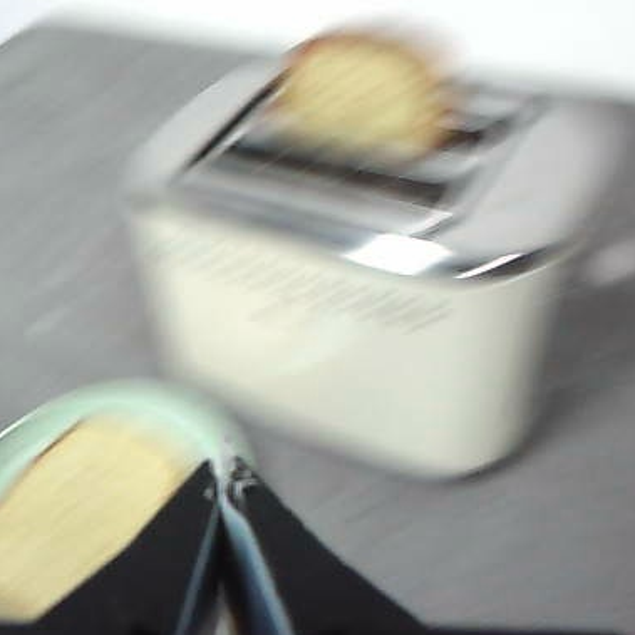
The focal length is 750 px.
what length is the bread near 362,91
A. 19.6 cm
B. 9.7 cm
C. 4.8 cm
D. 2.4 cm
B.
